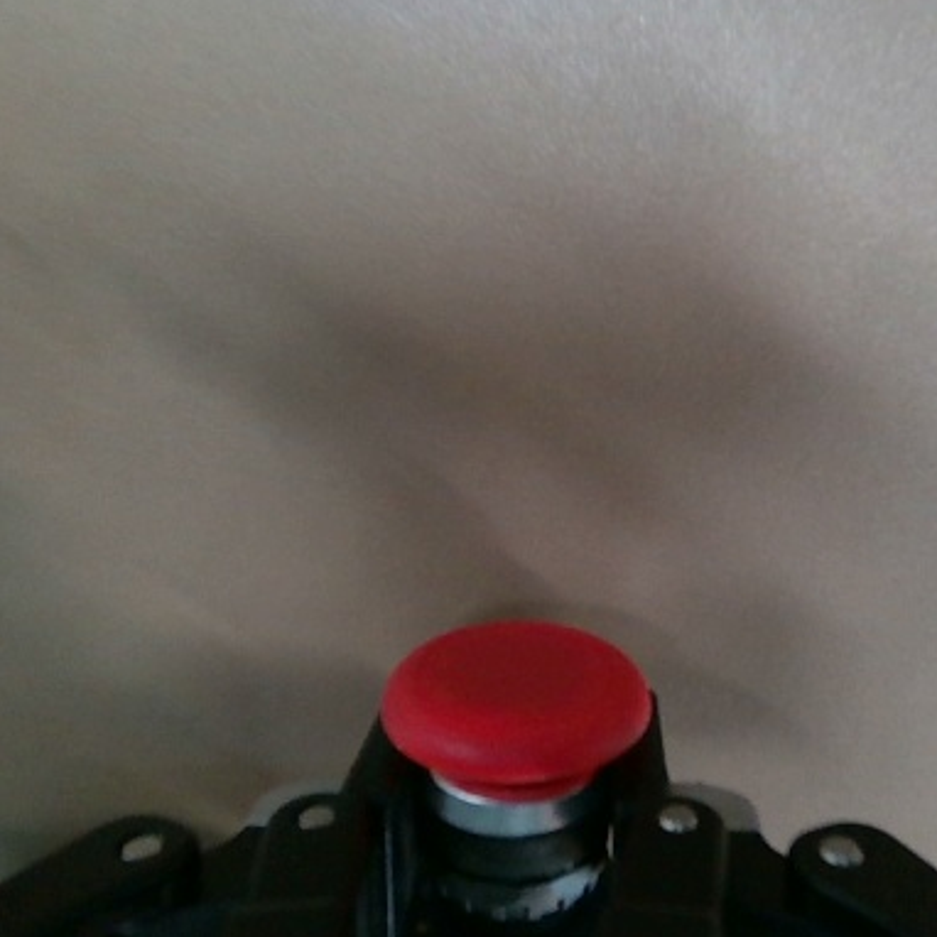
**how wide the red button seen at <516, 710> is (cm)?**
I'd put it at 3.8 centimeters.

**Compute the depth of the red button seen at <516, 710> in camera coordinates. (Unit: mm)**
Roughly 136 millimeters from the viewpoint.

